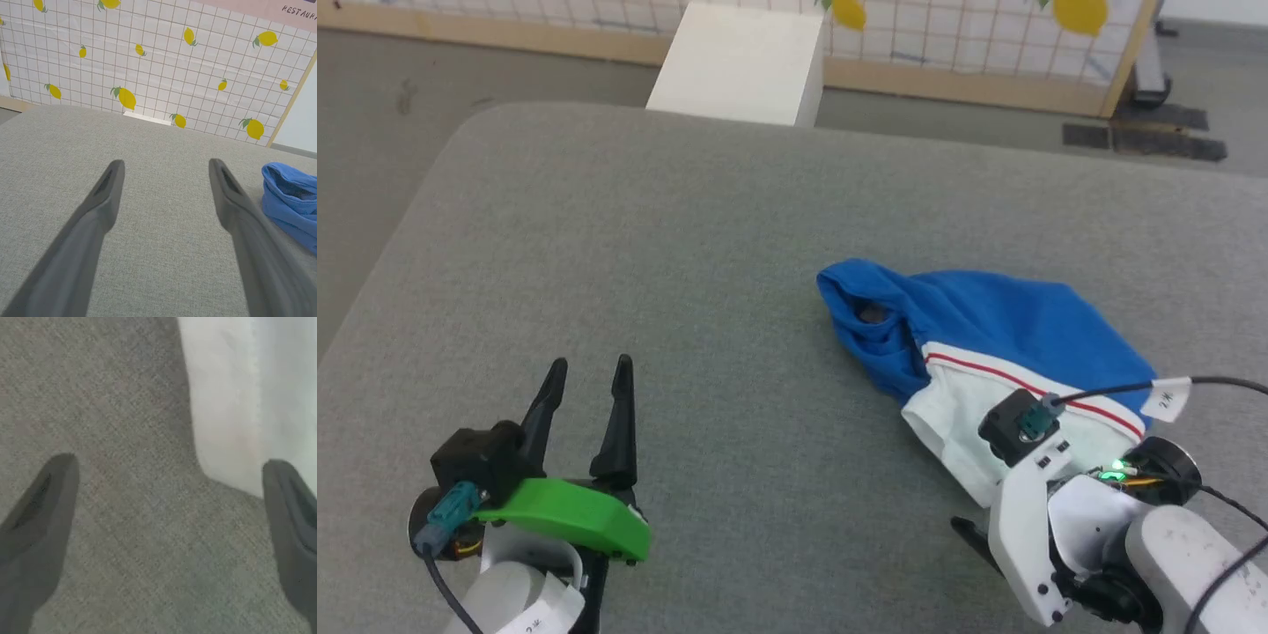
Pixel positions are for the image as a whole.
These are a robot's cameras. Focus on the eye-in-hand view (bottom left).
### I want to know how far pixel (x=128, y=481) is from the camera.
5.7 inches

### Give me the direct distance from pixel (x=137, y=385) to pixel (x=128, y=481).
1.2 inches

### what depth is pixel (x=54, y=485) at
3.8 inches

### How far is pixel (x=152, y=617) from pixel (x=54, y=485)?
2.7 inches

